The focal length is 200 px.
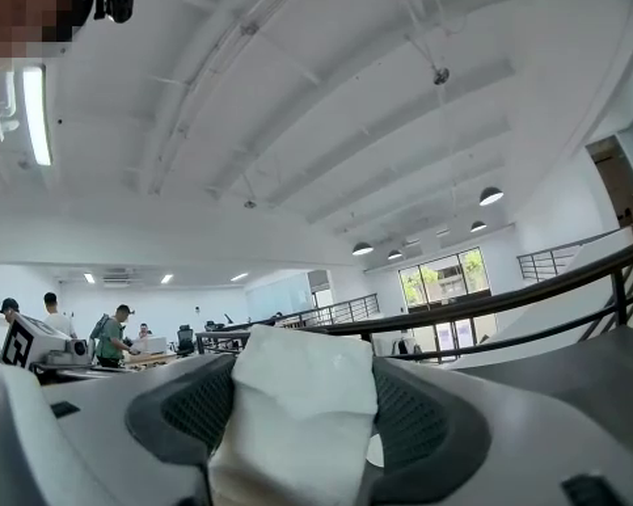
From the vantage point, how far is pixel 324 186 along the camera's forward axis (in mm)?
4712

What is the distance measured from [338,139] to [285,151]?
1000mm

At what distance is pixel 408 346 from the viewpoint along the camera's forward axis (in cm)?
760.5

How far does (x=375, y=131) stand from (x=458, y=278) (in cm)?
562.3

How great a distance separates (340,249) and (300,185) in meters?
3.12

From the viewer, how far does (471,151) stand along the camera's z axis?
11.964 ft

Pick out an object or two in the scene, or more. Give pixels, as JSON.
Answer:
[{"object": "tissue", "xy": [298, 434]}]

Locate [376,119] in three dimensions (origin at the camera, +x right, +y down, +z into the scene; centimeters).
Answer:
(105.1, -229.2, 303.0)

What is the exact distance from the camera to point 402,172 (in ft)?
14.34

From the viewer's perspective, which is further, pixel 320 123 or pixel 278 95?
pixel 320 123

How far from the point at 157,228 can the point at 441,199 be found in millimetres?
7232

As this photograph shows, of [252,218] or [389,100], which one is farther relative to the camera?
[252,218]

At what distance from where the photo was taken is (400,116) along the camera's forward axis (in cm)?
295.0

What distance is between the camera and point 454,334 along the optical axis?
7.04m

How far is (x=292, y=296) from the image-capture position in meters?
6.00

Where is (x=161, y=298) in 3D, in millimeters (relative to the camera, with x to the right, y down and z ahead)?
(-5008, 1425, 5278)

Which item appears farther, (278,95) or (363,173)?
(363,173)

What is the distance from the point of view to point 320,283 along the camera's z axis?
20.591 feet
